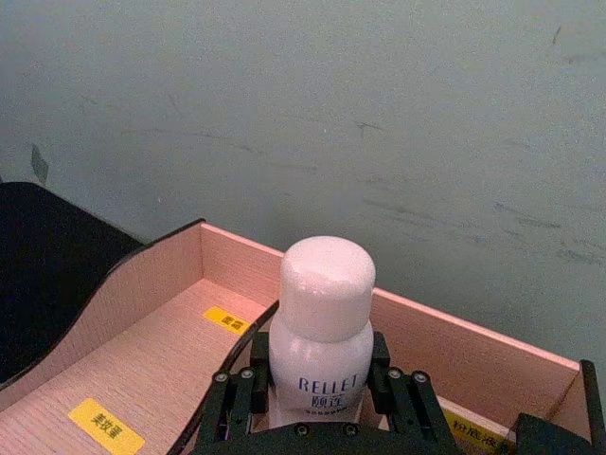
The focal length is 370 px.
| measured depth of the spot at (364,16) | 255 mm. |
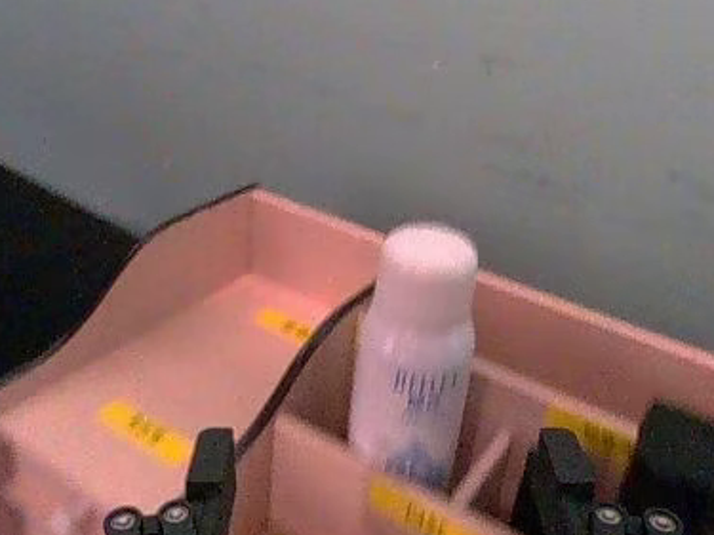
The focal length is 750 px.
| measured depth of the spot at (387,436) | 288 mm. |
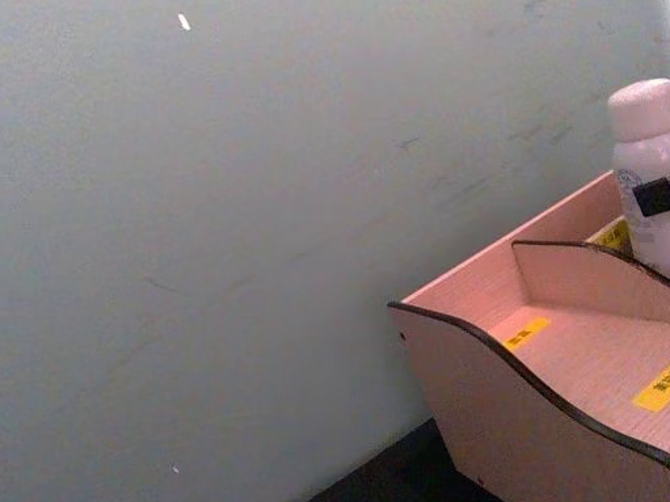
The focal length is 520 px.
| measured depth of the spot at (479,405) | 316 mm. |
